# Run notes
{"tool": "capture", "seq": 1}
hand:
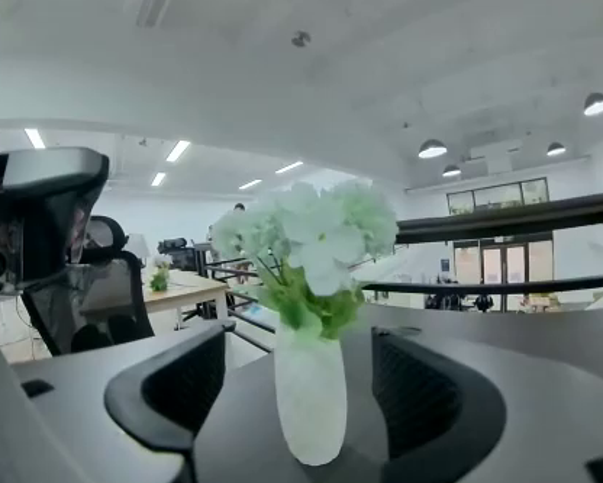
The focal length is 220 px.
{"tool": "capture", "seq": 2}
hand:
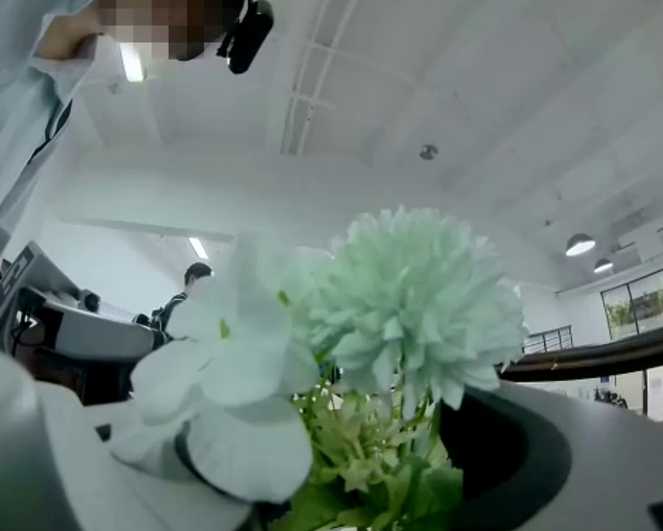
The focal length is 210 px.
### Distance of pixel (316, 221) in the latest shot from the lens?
8.4 ft

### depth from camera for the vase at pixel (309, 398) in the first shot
0.6 ft

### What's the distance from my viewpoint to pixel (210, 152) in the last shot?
8.0 ft

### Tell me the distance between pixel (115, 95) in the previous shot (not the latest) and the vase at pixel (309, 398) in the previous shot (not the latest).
8.8 ft

